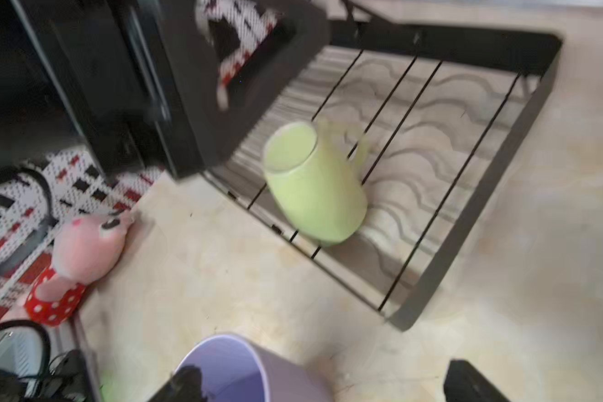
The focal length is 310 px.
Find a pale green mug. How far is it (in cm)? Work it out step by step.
Pixel: (310, 175)
Endpoints: (314, 125), (315, 239)
Span in the image = √((315 − 314)² + (239 − 125)²) = 114 px
Real span ≈ 10.5 cm
Depth = focal length × real span ÷ span in the image = 310 × 10.5 ÷ 114 = 28.6 cm
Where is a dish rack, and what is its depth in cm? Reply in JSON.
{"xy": [441, 93], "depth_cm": 36.9}
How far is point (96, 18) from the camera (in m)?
0.09
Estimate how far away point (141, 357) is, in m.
0.41
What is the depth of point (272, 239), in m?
0.40
